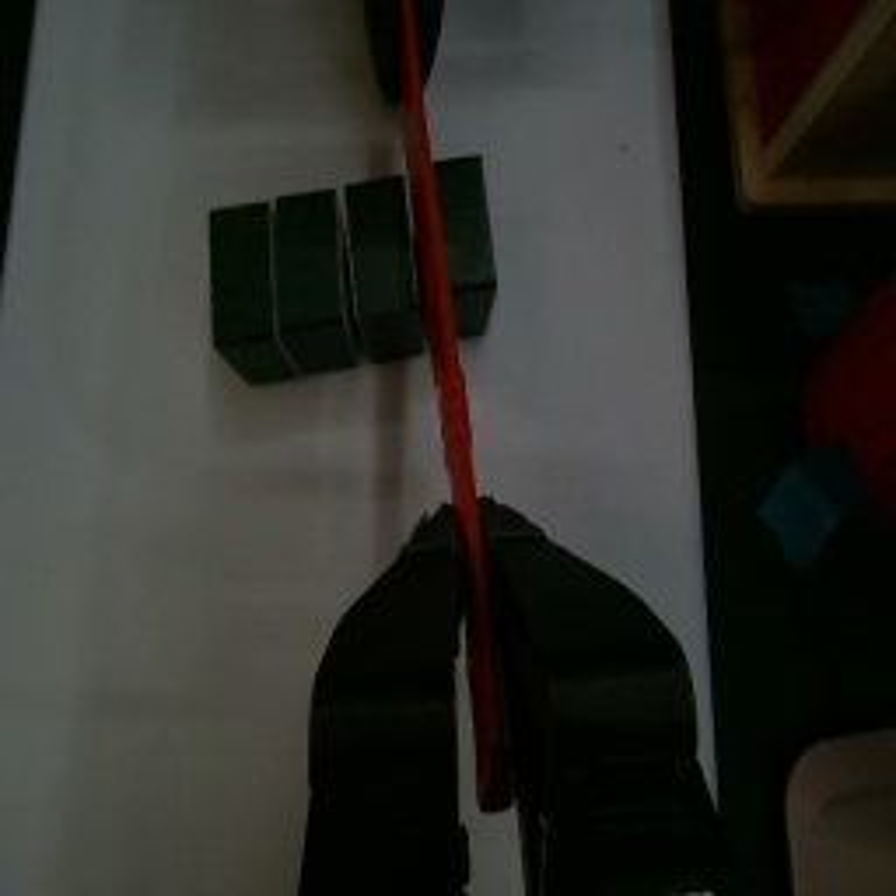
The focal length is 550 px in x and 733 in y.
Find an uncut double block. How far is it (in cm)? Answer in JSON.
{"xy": [243, 334], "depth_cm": 16.9}
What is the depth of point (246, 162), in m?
0.214
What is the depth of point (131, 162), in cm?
21.3
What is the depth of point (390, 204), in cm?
17.7
